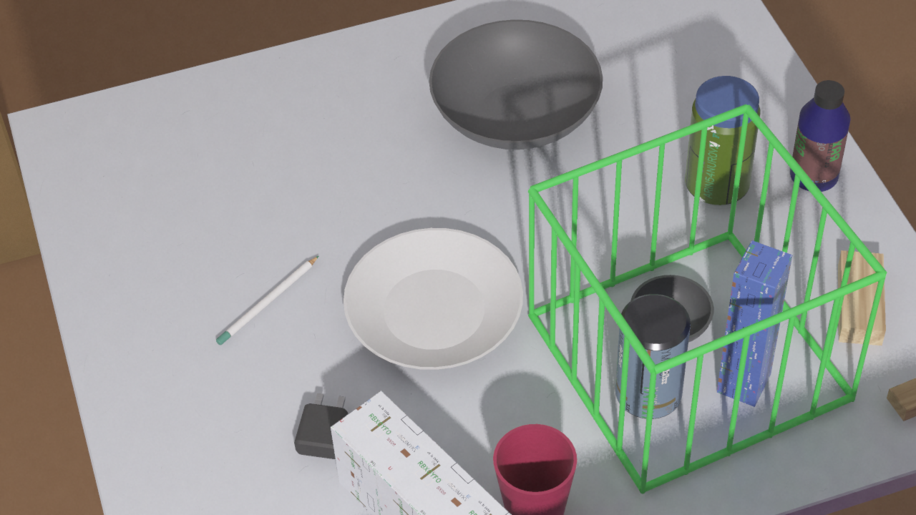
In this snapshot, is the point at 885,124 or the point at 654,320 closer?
the point at 654,320

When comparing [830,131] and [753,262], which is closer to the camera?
[753,262]

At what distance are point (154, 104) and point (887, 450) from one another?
2.971 feet

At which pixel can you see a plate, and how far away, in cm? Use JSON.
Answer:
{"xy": [433, 298], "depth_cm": 182.0}

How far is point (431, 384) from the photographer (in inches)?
69.14

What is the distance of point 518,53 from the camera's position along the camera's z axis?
2022mm

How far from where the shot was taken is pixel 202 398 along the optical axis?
1.754 meters

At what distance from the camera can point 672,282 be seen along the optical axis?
1.799 m

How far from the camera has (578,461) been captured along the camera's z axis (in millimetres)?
1693

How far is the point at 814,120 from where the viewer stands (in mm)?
1830

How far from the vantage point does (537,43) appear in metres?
2.017

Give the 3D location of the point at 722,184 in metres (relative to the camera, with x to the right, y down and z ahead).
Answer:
(0.280, -0.078, 1.859)

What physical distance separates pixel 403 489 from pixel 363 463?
5.0 centimetres

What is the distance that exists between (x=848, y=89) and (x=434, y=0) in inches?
31.19

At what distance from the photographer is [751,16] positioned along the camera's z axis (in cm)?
207.7

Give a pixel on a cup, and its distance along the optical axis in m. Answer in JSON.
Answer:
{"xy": [534, 470], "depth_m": 1.648}

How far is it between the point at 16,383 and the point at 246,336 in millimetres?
1125

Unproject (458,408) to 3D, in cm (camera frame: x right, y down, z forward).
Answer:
(0.0, 14.9, 173.7)
